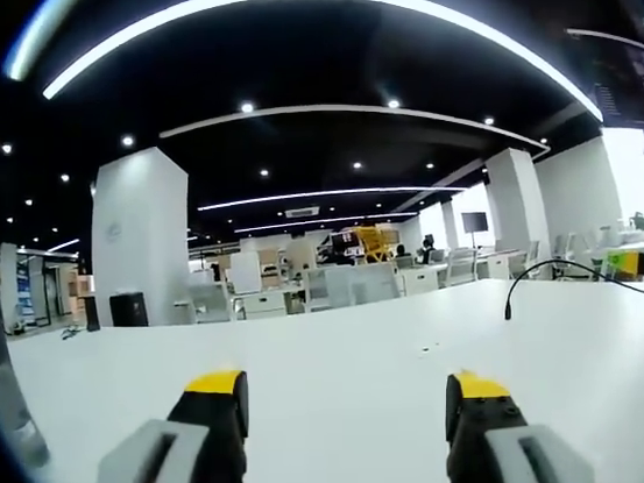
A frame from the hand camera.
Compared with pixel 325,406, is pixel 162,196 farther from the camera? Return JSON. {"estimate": true}
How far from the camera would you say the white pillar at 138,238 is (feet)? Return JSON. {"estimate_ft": 6.7}
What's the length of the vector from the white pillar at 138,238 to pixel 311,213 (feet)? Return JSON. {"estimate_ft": 12.5}
